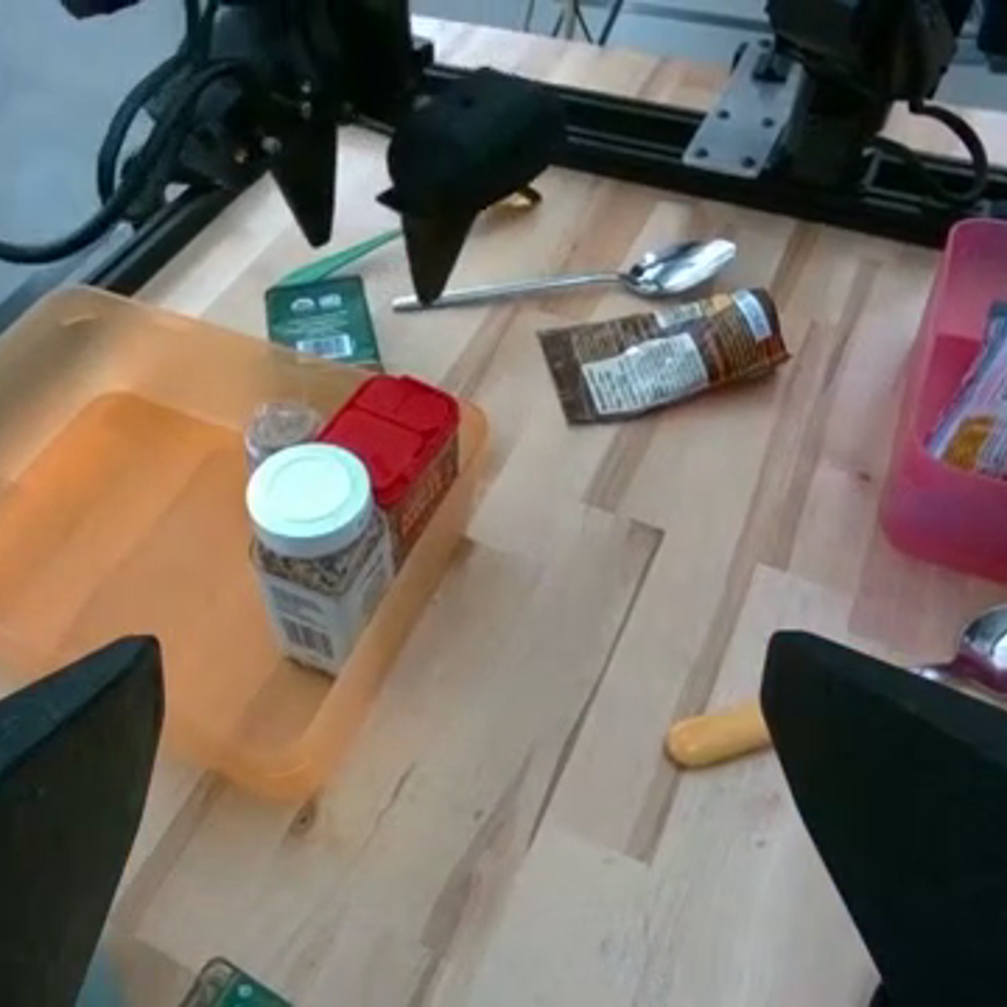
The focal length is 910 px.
(1) Ignore everything else; how wide is the white cap? Tell me briefly.
Solution: Around 4.3 centimetres, I'd say.
